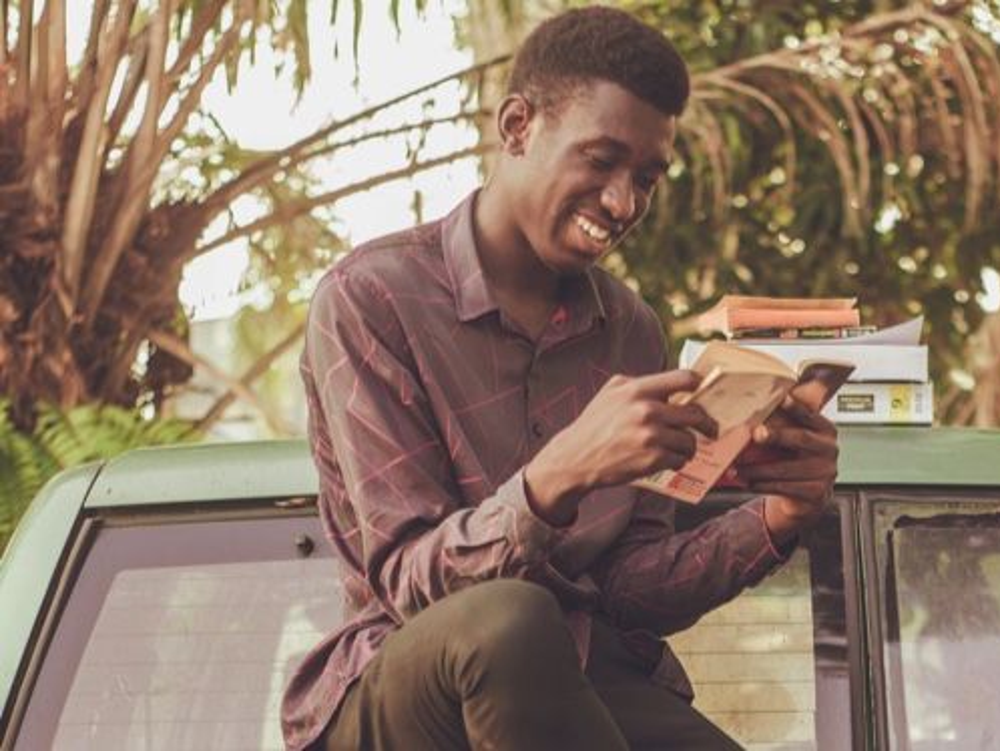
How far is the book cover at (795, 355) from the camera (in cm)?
342.0
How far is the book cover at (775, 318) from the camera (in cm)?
344.1
